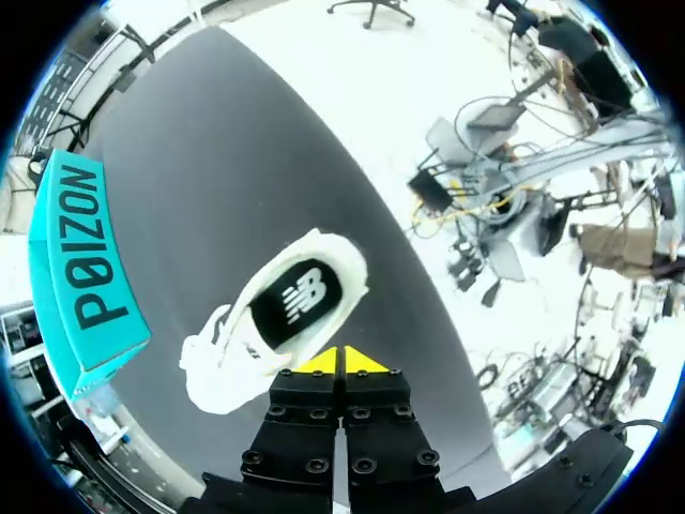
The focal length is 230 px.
Distance of the point at (305, 149) from camera < 33cm?
A) No B) Yes
B) Yes

Please tell me the depth of the point at (402, 201) as seen from the camera.
A) 92.0cm B) 46.1cm
A) 92.0cm

The point at (369, 138) or the point at (474, 195): which one is nearer the camera?
A) the point at (369, 138) B) the point at (474, 195)
B) the point at (474, 195)

what depth is the point at (213, 424) at
A) 26.5cm B) 112.7cm C) 54.6cm
A) 26.5cm

Does the camera see the point at (420, 231) from a shorter distance than the point at (275, 214)?
A) Yes B) No
B) No

Judging from the image, how far is the point at (420, 231) from the point at (305, 149)?
A) 130.6cm B) 76.5cm
B) 76.5cm

